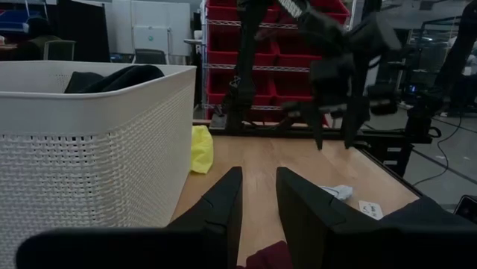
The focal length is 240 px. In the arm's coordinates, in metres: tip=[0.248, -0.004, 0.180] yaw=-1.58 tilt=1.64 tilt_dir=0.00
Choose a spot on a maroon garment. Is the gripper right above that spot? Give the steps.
Maroon garment: pixel (265, 258)
Going straight down, the gripper lands: below the picture
Offset right in the picture ≈ 0.030 m
Offset up in the picture ≈ 0.144 m
Picture right, in the arm's axes = (cos(yaw), sin(yaw)) = (cos(-1.58), sin(-1.58)) = (-0.009, -1.000)
Picture up, in the arm's axes = (-sin(yaw), cos(yaw)) = (1.000, -0.009)
Move = offset right · picture right + offset up · picture up = 0.030 · (-0.009, -1.000) + 0.144 · (1.000, -0.009) = (0.144, -0.031) m
New position = tip + move = (0.248, -0.004) + (0.144, -0.031) = (0.392, -0.035) m
Distance to move = √(0.144² + (-0.031)²) = 0.147 m
Lined up (within 0.02 m)? 0.147 ≥ 0.02, so no
